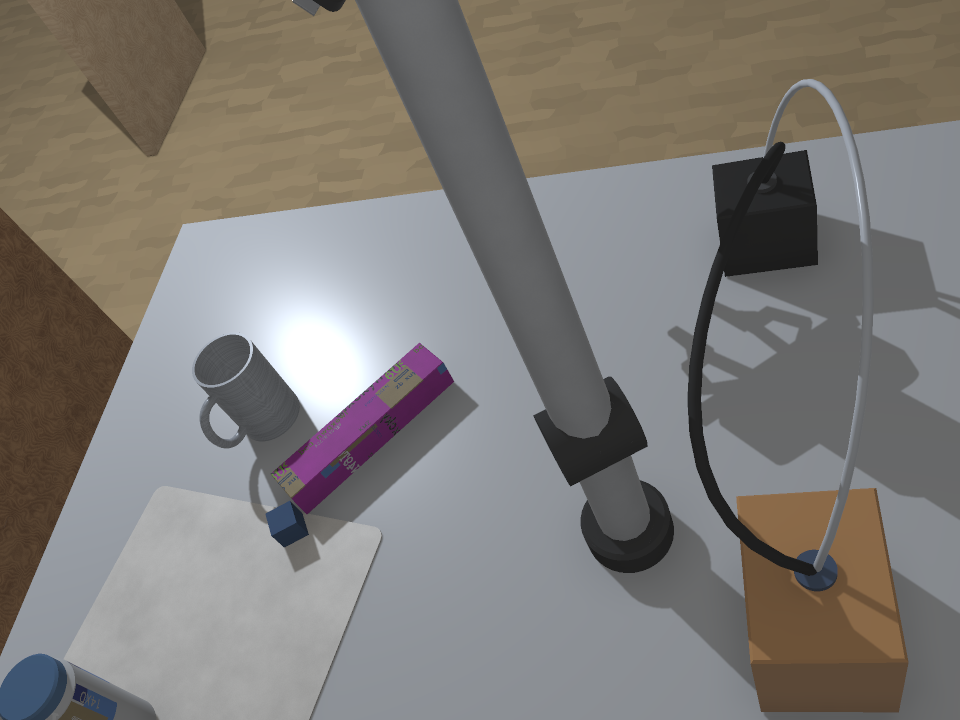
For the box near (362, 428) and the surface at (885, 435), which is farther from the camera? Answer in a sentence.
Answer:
Out of the box near (362, 428) and the surface at (885, 435), the one further from the camera is the box near (362, 428).
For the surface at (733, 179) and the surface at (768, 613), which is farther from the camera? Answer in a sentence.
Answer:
Out of the surface at (733, 179) and the surface at (768, 613), the one further from the camera is the surface at (733, 179).
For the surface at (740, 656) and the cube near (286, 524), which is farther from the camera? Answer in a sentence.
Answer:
Out of the surface at (740, 656) and the cube near (286, 524), the one further from the camera is the cube near (286, 524).
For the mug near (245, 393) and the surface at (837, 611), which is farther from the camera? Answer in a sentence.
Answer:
Out of the mug near (245, 393) and the surface at (837, 611), the one further from the camera is the mug near (245, 393).
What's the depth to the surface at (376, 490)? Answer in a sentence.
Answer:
The range from the camera to the surface at (376, 490) is 93.9 centimeters.
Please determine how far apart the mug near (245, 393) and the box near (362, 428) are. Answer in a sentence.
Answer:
Taking depth into account, the mug near (245, 393) and the box near (362, 428) are 13.0 centimeters apart.
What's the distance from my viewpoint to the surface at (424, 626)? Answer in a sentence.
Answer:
The depth of the surface at (424, 626) is 83.6 centimeters.
